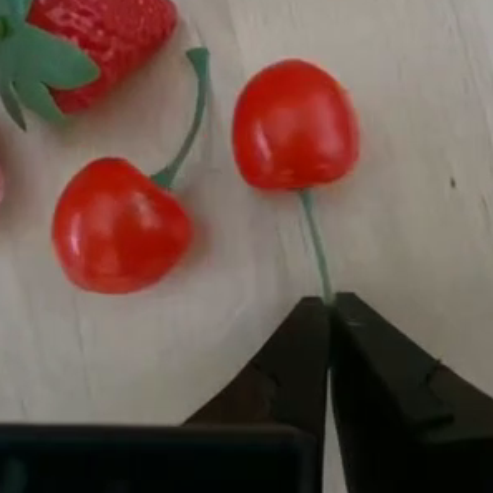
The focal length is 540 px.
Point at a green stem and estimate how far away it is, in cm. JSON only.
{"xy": [198, 53], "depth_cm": 11.5}
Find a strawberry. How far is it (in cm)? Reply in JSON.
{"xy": [98, 7], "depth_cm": 9.4}
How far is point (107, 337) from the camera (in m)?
0.112
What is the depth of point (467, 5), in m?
0.111
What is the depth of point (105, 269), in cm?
9.4
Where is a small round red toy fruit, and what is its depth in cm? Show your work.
Pixel: (294, 115)
Opposite edges: (296, 60), (296, 188)
Size in the image = 188 - 60 = 128 px
True size ≈ 2.4 cm
Depth = focal length × true size / size in the image = 540 × 2.4 / 128 = 10.1 cm
